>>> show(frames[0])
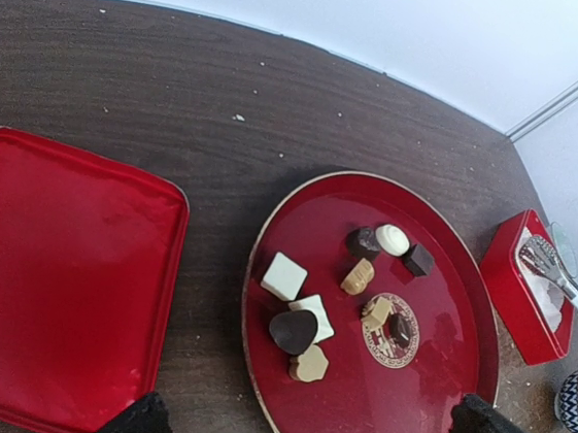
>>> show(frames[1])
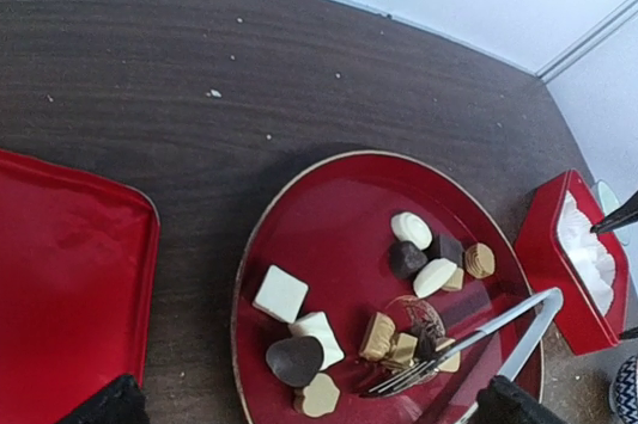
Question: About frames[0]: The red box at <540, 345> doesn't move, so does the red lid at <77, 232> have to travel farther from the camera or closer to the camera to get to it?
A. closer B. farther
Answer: B

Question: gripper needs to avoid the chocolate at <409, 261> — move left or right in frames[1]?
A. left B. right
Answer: A

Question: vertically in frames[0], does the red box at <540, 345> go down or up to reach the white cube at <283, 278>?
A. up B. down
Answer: A

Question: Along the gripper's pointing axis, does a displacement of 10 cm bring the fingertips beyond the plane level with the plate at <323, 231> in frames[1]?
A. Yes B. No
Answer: B

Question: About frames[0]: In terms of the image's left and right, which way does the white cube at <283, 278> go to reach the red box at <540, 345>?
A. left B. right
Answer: B

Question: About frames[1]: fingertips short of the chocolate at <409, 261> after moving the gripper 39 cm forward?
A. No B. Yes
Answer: A

